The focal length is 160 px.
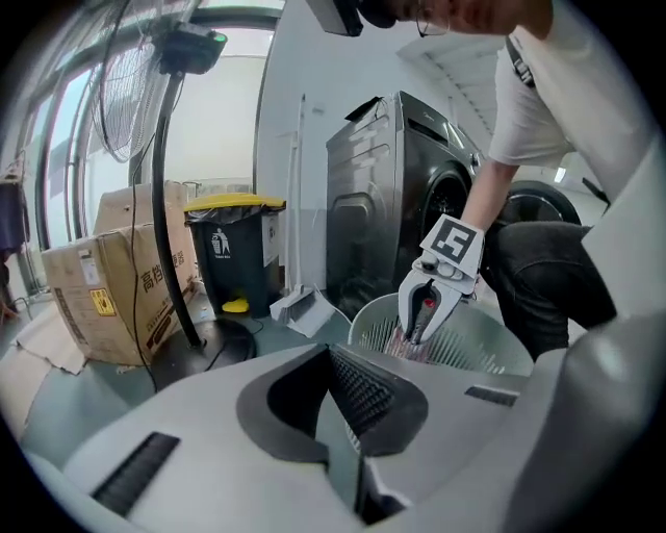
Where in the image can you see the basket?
(474,349)

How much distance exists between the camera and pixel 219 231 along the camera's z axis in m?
0.542

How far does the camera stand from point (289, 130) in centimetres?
74.9

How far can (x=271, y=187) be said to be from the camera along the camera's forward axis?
82.6cm

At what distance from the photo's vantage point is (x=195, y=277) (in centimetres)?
83.0

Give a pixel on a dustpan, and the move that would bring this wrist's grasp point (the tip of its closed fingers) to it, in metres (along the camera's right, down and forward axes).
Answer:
[307, 311], offset (-0.124, 0.158, 0.641)

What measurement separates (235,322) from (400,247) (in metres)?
0.701

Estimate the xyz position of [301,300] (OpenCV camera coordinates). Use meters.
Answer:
(-0.139, 0.148, 0.717)

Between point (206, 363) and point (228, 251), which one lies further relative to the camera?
point (228, 251)

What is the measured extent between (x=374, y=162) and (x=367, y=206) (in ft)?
0.455

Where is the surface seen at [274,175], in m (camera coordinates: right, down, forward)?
(-0.331, -0.545, 0.809)

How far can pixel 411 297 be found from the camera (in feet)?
0.796

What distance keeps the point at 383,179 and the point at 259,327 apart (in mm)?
730

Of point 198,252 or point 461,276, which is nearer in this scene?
point 461,276

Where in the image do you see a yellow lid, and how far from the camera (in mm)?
(235,201), 479 mm

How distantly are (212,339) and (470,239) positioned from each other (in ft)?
2.446

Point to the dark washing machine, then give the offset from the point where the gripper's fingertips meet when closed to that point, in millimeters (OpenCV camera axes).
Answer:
(401, 188), offset (170, -257, 246)

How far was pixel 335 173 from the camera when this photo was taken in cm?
63.9

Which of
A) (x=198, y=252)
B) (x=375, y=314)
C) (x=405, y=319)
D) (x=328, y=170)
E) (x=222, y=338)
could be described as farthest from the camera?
(x=328, y=170)

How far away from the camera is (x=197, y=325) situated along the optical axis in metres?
0.525

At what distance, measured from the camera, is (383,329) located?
1.233ft
